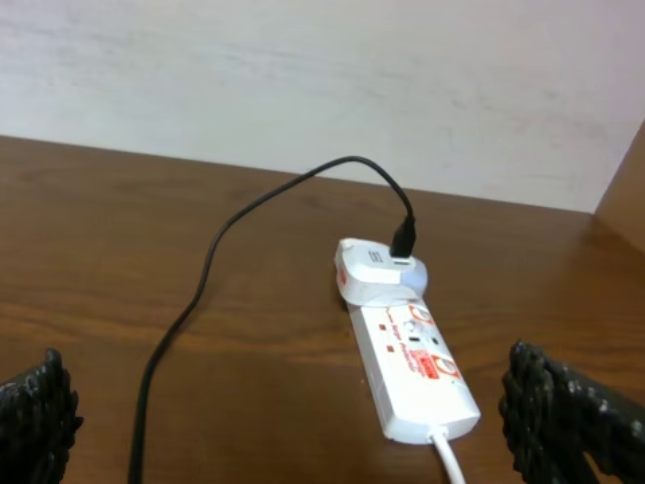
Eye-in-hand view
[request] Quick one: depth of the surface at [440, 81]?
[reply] Roughly 58.8 cm.
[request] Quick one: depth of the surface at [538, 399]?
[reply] Roughly 9.0 cm.
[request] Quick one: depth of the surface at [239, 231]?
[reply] Roughly 46.5 cm.
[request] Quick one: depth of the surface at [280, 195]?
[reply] Roughly 55.9 cm.
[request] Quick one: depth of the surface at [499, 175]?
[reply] Roughly 67.1 cm.
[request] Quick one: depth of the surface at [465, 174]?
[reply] Roughly 66.3 cm.
